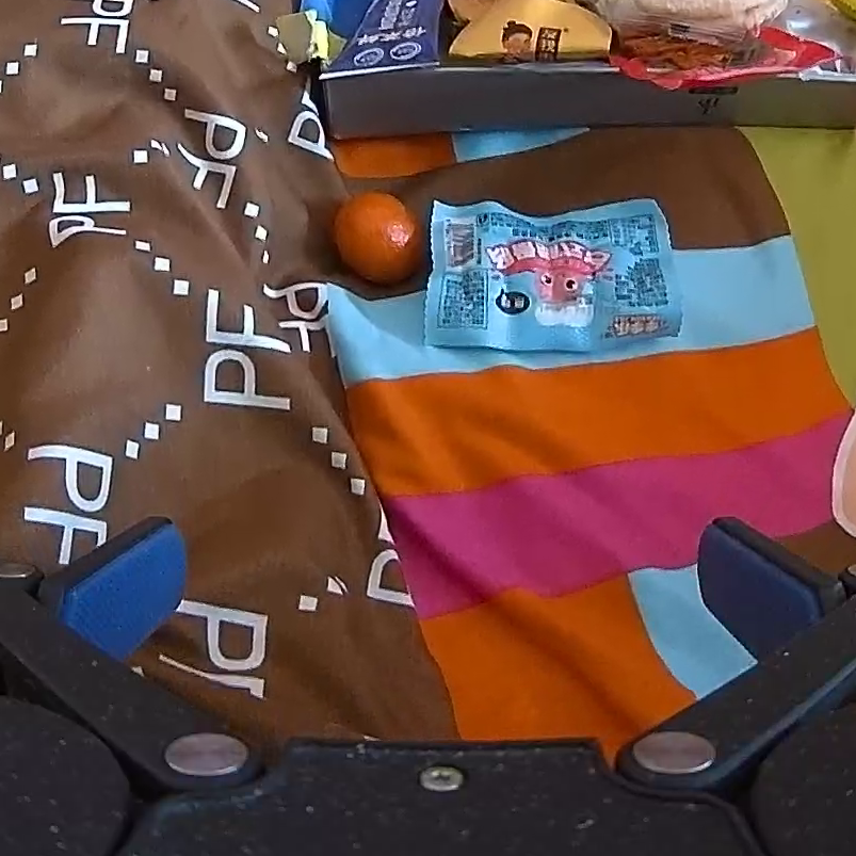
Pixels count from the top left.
Which way the blue packet at (386, 26) moves to reach the light-blue snack packet at (551, 276), left or right in the image: right.
Moving the small orange at (377, 236) over to the golden packet at (530, 36) requires a horizontal shift in the frame to the right.
Measured against the small orange at (377, 236), the shallow grey tray at (647, 111) falls to the right in the image.
For the blue packet at (386, 26) versus the light-blue snack packet at (551, 276) in the camera frame, the vertical direction is up.
Vertical direction of the golden packet at (530, 36) from the light-blue snack packet at (551, 276) in the frame: up
The light-blue snack packet at (551, 276) is the target; the vertical direction the shallow grey tray at (647, 111) needs to travel in the image is down.
